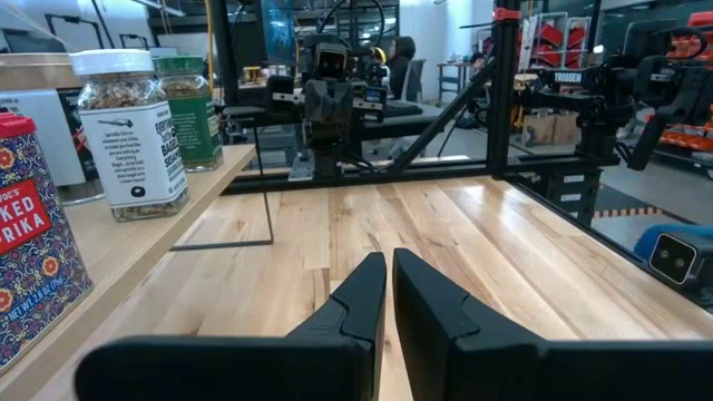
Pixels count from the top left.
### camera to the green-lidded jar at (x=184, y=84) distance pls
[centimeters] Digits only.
35.2

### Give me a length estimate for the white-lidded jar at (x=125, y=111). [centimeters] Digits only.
10.9

